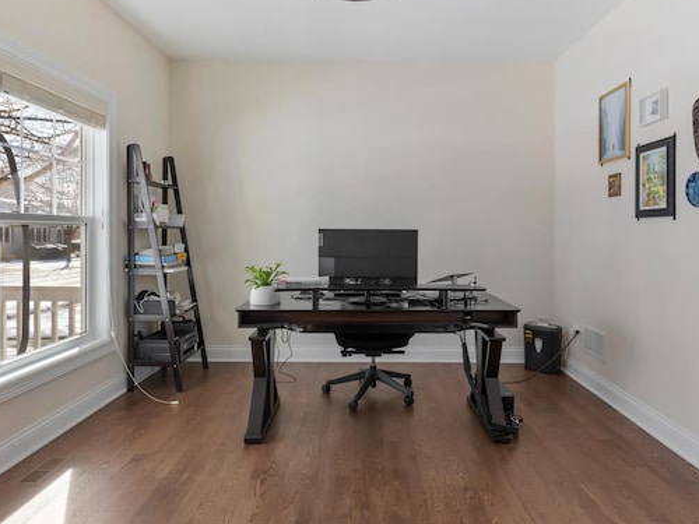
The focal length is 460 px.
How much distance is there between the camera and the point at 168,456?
2461 mm

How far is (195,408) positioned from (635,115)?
3442 millimetres

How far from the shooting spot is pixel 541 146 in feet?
13.4

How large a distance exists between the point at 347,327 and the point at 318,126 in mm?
2138

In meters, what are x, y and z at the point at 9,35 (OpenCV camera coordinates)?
(-1.67, -1.11, 2.31)

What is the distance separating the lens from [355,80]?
161 inches

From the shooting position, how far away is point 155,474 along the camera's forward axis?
7.48 feet

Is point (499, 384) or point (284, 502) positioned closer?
point (284, 502)

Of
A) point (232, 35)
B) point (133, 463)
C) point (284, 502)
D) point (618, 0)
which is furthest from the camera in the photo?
point (232, 35)

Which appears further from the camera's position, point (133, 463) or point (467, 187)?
point (467, 187)

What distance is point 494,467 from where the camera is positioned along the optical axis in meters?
2.29

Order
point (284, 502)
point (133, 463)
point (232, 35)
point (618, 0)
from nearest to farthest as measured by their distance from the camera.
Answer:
point (284, 502), point (133, 463), point (618, 0), point (232, 35)

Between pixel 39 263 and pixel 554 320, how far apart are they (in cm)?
391

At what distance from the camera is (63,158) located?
2.97 metres

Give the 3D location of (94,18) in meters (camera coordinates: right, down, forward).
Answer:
(-1.65, -1.58, 3.03)

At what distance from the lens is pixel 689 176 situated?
2.35m

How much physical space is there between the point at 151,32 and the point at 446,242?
2.94 metres

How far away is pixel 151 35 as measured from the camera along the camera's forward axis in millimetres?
3657

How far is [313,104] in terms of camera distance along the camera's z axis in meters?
4.13

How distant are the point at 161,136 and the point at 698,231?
13.0 feet

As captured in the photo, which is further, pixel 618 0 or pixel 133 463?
pixel 618 0

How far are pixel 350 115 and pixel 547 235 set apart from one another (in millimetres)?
2089

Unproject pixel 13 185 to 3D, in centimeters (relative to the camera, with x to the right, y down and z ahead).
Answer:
(-180, -41, 253)
